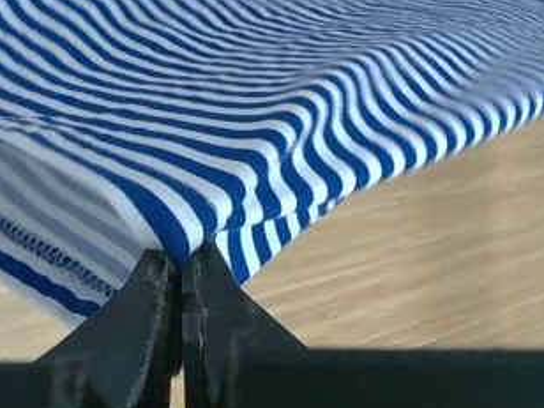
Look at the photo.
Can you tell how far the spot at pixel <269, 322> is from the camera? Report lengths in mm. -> about 92 mm
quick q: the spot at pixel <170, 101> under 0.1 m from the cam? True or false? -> false
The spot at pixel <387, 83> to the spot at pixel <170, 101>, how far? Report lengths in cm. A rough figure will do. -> about 10 cm
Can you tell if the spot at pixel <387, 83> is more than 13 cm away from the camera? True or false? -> true
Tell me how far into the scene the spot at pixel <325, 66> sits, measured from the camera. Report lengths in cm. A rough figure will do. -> about 30 cm
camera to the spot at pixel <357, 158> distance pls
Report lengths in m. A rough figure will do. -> about 0.26 m
